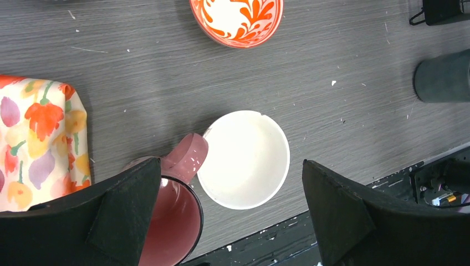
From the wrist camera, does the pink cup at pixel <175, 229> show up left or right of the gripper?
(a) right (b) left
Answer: b
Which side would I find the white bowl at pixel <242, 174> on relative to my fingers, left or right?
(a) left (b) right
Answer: b
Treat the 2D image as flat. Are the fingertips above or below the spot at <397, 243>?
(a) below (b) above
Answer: b
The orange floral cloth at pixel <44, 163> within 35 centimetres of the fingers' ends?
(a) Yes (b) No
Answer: a
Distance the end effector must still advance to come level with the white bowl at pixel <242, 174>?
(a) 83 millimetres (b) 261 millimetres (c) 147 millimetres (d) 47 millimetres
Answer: a
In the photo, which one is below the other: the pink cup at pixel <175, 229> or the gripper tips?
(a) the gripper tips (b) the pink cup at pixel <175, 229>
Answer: b
